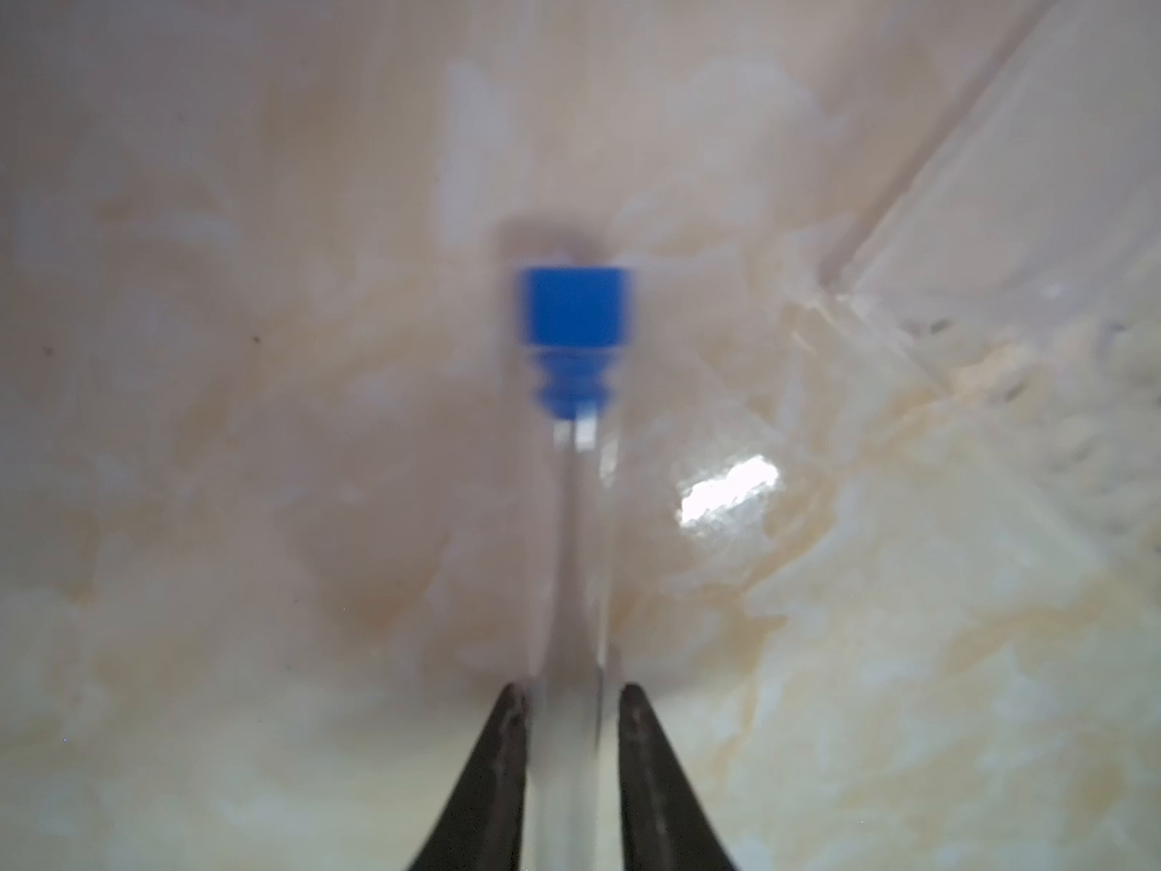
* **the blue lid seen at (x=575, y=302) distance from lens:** 7.9 centimeters
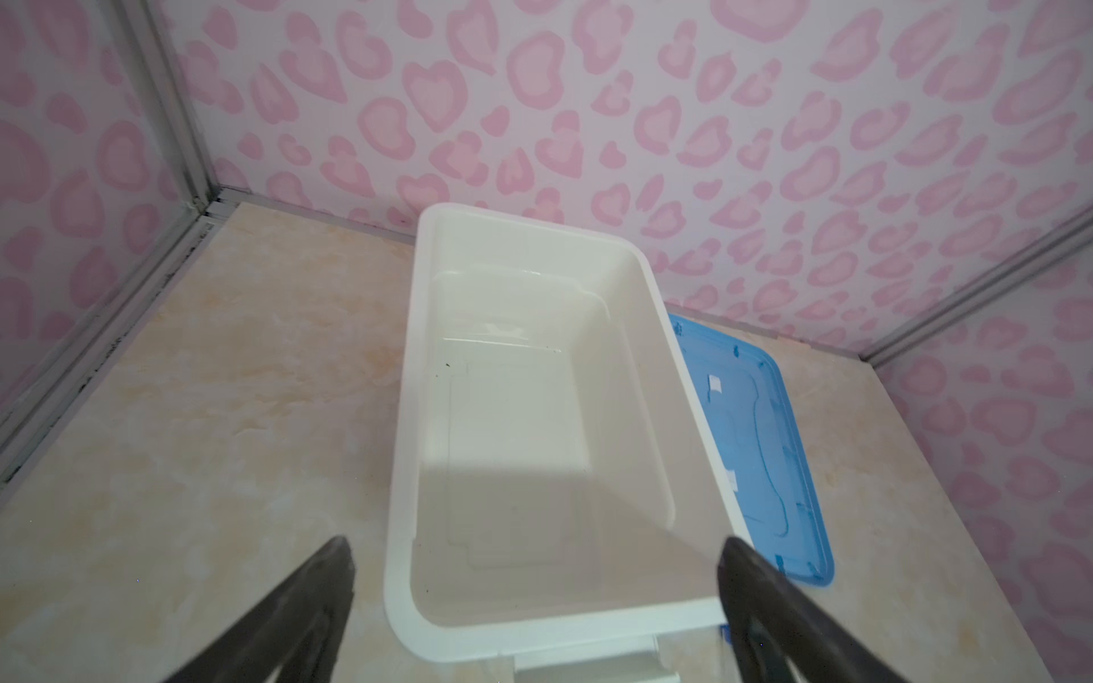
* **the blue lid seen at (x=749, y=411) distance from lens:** 56.8 centimeters
